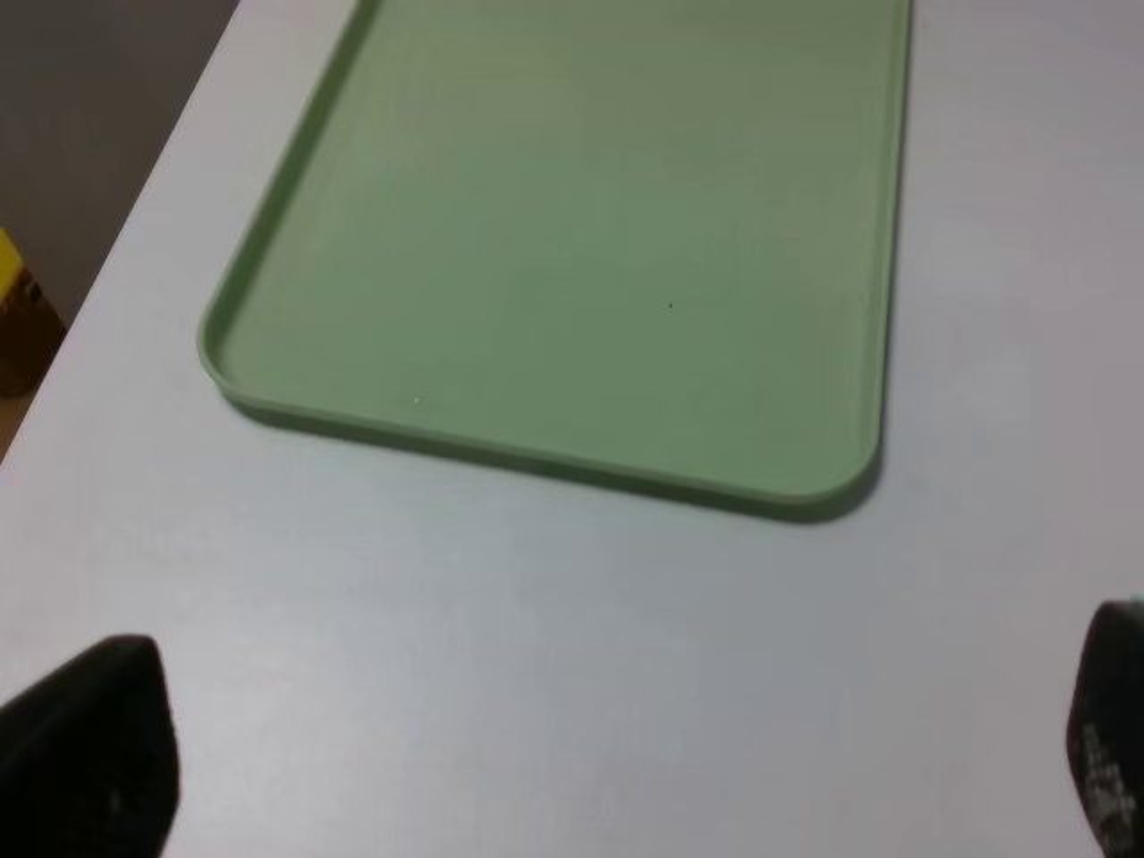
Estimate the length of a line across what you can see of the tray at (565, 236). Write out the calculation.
True size ≈ 25.6 cm
Opposite edges: (259, 212), (892, 257)
Size in the image = √((892 - 259)² + (257 - 212)²) = 635 px
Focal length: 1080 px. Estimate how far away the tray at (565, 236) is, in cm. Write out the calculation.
Depth = focal length · true size / size in the image = 1080 · 25.6 / 635 = 43.5 cm
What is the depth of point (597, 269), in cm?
43.6
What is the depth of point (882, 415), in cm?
40.1
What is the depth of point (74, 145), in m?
0.78
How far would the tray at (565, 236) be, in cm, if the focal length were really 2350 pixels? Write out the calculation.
Depth = focal length · true size / size in the image = 2350 · 25.6 / 635 = 94.7 cm
